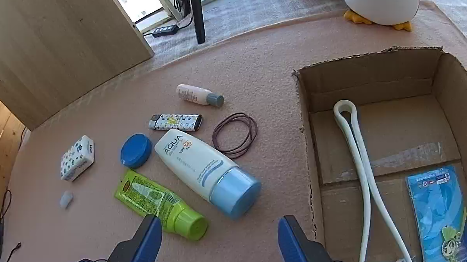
The cardboard box located at x=424, y=116 lands on which side, right or left, if the image is flipped side-to-side?
Answer: left
From the camera's view, is it untrue that the white sunscreen bottle located at x=214, y=176 is not to the right of the green tube?
Answer: yes
For someone facing the camera, would it be right to tell them the white sunscreen bottle located at x=214, y=176 is on their left compared to the green tube?
Answer: yes
Suppose the image is cut in two down the middle and only the left piece is saved. Is the part of the cardboard box located at x=424, y=116 in the saved piece?
Answer: no
